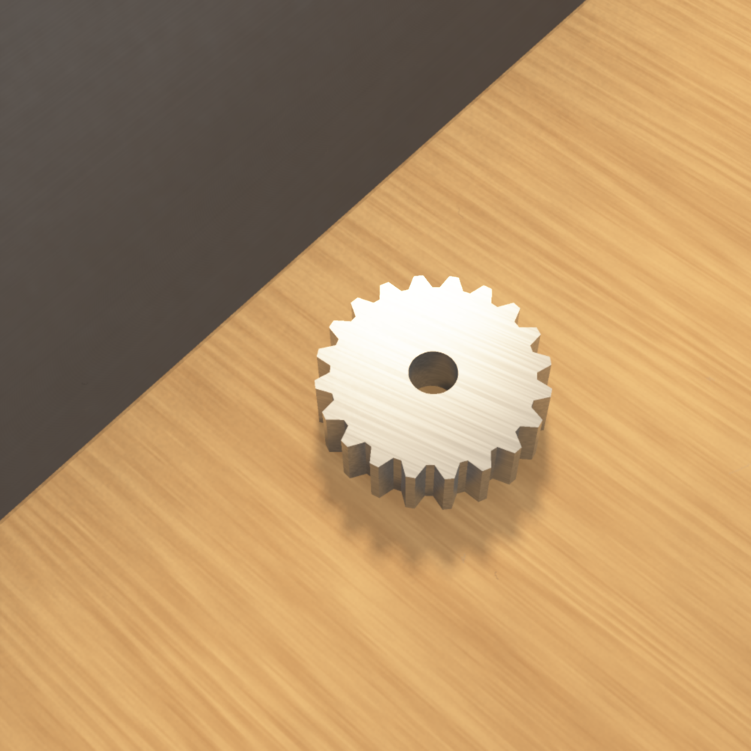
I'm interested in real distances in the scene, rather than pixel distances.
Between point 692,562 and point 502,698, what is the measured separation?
0.05 metres

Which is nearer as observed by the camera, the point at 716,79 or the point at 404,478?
the point at 404,478

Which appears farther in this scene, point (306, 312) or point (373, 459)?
point (306, 312)

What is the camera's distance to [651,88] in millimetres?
352

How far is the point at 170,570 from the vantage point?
27.9 cm

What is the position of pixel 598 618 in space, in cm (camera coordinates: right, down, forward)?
(4.9, 5.3, 27.2)

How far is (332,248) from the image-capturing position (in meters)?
0.33

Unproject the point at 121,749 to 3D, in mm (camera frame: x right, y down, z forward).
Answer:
(-53, 78, 259)

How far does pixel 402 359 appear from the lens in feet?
0.94

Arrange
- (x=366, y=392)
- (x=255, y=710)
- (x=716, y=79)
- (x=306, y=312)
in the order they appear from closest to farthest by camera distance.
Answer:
(x=255, y=710)
(x=366, y=392)
(x=306, y=312)
(x=716, y=79)

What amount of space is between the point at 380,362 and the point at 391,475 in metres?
0.03

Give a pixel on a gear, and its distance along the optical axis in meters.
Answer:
(417, 423), 0.279 meters

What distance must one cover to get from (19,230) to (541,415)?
267 mm

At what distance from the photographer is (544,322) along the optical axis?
1.022 ft

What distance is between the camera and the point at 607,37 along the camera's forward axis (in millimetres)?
362

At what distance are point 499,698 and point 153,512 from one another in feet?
0.29

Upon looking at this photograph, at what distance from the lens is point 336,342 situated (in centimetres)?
29.4

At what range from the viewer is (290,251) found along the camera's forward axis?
65.9cm
